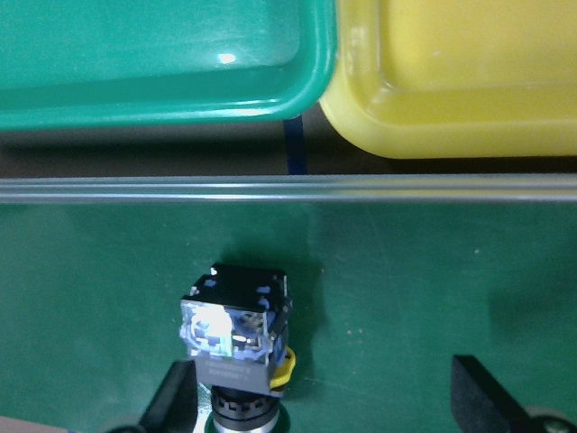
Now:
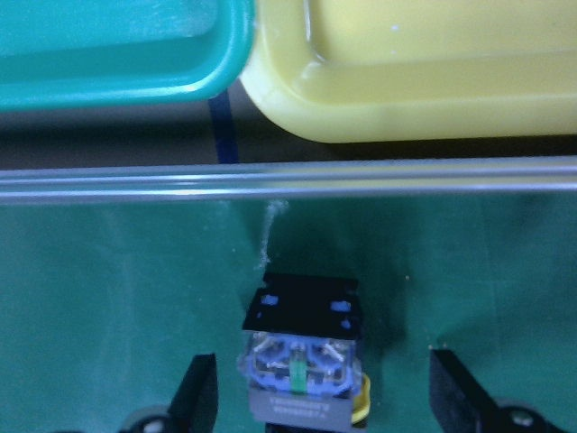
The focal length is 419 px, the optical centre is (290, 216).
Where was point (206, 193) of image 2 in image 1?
[291, 197]
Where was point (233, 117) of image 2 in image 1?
[303, 136]
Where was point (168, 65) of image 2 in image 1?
[255, 89]
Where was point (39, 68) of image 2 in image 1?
[142, 89]
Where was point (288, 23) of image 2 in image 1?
[363, 54]
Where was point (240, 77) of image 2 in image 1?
[319, 100]
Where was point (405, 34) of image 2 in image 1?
[465, 65]
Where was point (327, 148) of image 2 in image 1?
[389, 164]
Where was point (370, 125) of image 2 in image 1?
[434, 144]
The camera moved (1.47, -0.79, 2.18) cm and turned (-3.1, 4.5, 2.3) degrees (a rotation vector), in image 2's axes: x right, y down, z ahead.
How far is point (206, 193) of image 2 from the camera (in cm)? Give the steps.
In image 1: (291, 197)
Lens distortion: small
With the camera's turn undone = (291, 197) rotated by (3.1, -4.5, -2.3) degrees = (257, 175)
Shift in x = 257 − 206 = 51 px
Pixels from centre = 257 − 290 = -33 px
Depth = (focal length × move right − pixels from centre × move ahead) ÷ shift = (419 × 1.47 − (-33) × 2.18) ÷ 51 = (615.93 − (-71.94)) ÷ 51 = 687.87 ÷ 51 = 13.5 cm
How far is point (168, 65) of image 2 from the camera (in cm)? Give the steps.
In image 1: (255, 89)
Lens distortion: small
With the camera's turn undone = (255, 89) rotated by (3.1, -4.5, -2.3) degrees = (215, 65)
Shift in x = 215 − 168 = 47 px
Pixels from centre = 215 − 290 = -75 px
Depth = (focal length × move right − pixels from centre × move ahead) ÷ shift = (419 × 1.47 − (-75) × 2.18) ÷ 47 = (615.93 − (-163.5)) ÷ 47 = 779.43 ÷ 47 = 16.6 cm
